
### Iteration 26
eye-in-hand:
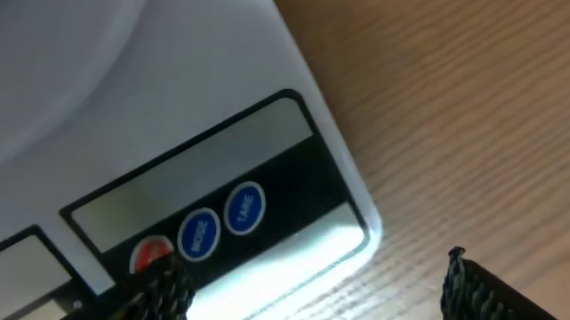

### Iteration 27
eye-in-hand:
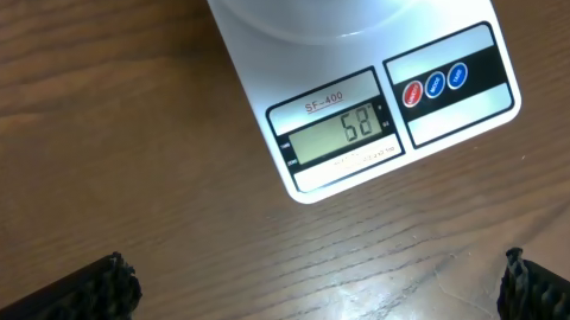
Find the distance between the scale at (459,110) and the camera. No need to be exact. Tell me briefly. Around 0.22 m.
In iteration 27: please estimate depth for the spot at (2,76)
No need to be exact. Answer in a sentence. The camera is 0.25 m from the spot at (2,76).
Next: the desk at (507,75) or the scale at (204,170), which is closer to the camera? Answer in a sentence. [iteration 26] The scale is closer.
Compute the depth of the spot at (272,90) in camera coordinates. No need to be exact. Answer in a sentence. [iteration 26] That's 0.10 m.
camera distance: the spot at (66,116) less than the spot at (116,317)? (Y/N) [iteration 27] N
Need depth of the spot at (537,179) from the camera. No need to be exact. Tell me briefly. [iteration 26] 0.14 m.
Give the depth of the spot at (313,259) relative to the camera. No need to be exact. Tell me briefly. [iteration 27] Approximately 0.24 m.
